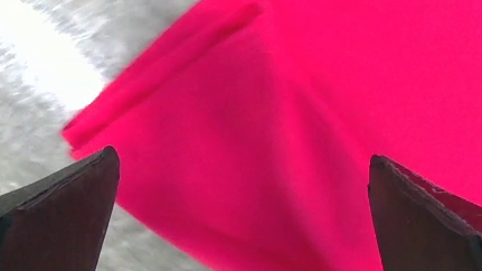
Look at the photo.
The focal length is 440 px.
The cloth at pixel x=431, y=27 has a depth from the camera of 20.1 centimetres.
To be in line with the cloth at pixel x=431, y=27, the fingertips should slide 8.4 centimetres to the right.
